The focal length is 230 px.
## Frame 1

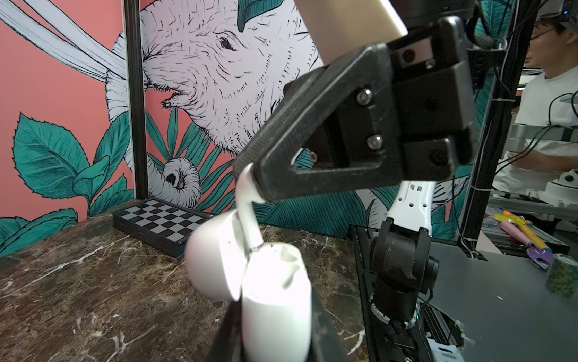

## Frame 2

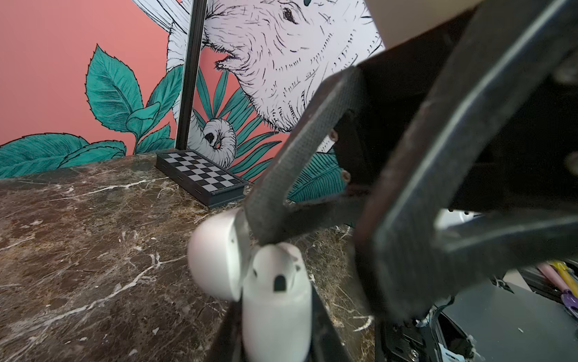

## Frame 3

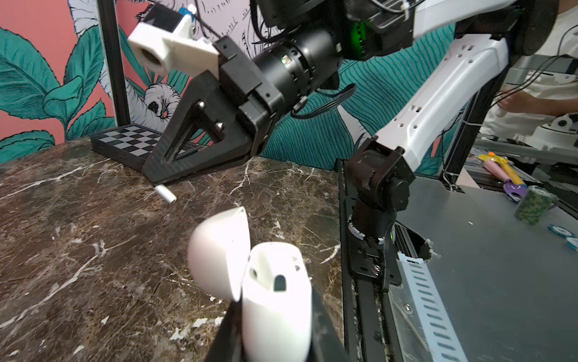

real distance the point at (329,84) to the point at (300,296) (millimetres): 213
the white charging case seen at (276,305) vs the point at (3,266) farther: point at (3,266)
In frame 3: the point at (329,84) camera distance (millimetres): 237
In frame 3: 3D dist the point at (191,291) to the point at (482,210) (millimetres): 616
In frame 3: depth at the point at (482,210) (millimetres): 558
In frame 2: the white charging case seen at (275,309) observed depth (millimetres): 64
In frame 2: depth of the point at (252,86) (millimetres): 745
